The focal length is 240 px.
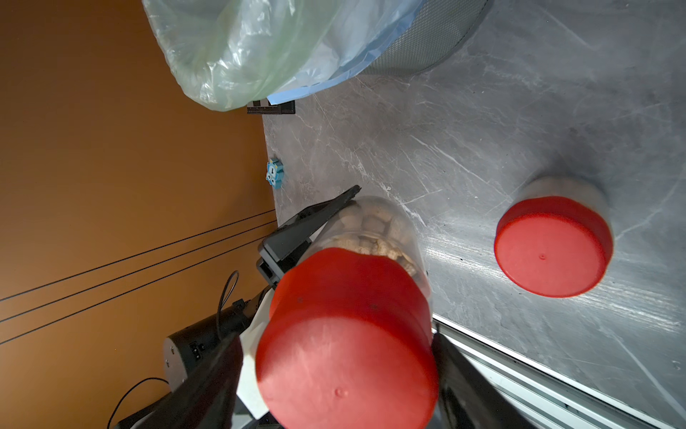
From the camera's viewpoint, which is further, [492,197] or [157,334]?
[157,334]

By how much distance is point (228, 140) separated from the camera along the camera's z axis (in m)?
0.637

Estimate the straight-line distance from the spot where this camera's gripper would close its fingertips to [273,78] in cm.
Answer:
15.1

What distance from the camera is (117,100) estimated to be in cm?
48.9

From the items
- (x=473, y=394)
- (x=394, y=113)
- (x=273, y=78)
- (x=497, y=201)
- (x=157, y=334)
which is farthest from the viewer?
(x=157, y=334)

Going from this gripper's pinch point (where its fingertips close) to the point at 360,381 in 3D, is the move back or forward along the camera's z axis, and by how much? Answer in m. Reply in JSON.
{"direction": "back", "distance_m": 0.019}

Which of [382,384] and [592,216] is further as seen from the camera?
[592,216]

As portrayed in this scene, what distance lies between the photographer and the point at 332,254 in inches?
3.93

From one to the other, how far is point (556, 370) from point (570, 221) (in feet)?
0.868

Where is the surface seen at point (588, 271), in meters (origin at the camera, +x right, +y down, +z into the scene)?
(0.177, 0.041, 0.168)

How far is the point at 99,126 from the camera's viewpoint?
47.7cm

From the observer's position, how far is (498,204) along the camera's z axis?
30.9 centimetres

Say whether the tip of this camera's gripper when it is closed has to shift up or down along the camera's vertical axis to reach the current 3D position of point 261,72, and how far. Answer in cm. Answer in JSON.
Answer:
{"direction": "up", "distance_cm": 12.7}

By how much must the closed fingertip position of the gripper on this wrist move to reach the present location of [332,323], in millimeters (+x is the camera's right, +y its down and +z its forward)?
(-2, -17, -20)

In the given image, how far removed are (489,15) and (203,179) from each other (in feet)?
2.056

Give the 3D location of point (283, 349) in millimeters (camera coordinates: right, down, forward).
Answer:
(-18, 44, 80)

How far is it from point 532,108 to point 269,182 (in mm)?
577

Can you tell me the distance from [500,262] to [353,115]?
0.325m

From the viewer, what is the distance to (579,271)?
0.171m

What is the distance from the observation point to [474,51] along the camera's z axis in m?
0.287

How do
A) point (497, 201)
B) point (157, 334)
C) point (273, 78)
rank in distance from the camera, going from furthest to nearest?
point (157, 334)
point (497, 201)
point (273, 78)

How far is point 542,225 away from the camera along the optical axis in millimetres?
178

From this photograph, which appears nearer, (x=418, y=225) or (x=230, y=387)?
(x=230, y=387)

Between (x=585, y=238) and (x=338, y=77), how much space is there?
0.214 m

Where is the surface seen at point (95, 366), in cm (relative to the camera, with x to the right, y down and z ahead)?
(-52.7, 32.1, 52.6)

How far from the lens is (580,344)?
285 millimetres

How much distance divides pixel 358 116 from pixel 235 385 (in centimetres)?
41.0
